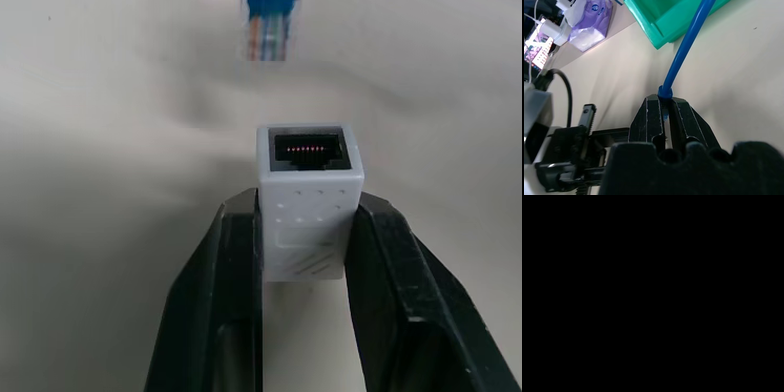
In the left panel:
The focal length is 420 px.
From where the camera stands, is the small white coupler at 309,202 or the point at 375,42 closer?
the small white coupler at 309,202
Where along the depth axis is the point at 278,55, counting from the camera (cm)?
8.3 centimeters
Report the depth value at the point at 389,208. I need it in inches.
3.3 inches
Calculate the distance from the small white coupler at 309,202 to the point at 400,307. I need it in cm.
2.8 centimeters
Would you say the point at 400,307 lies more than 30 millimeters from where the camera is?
yes
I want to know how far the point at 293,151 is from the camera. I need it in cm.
8.8 centimeters
